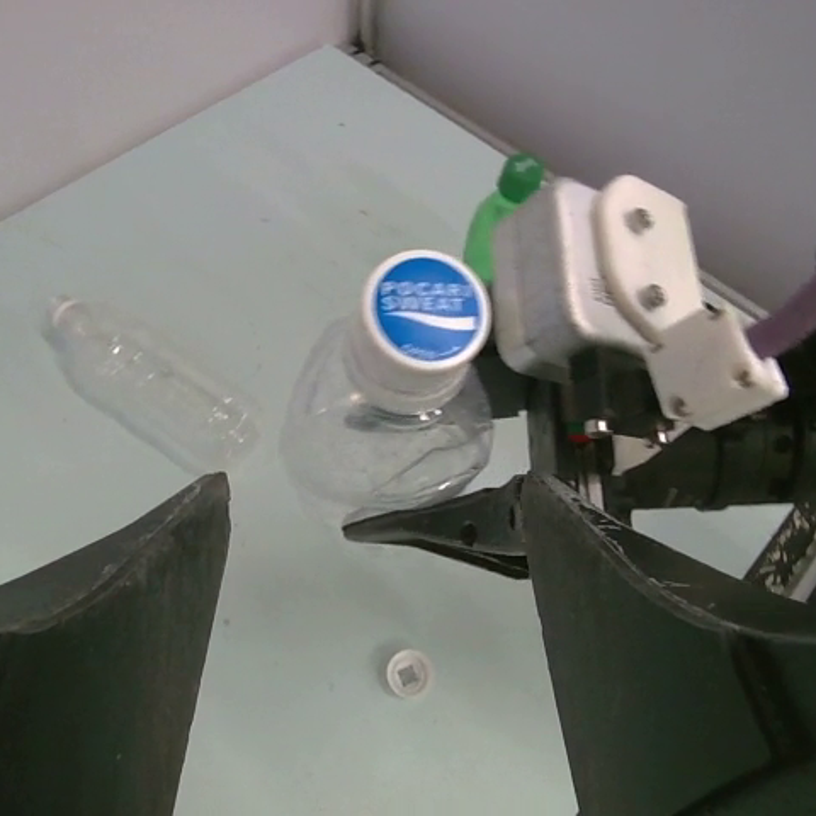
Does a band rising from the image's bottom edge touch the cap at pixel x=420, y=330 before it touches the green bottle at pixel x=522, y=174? yes
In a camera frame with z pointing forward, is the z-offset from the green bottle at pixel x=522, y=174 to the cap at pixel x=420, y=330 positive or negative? negative
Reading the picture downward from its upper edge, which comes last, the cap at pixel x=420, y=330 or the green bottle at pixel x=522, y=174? the cap
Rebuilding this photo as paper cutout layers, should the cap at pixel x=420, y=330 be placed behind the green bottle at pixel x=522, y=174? no
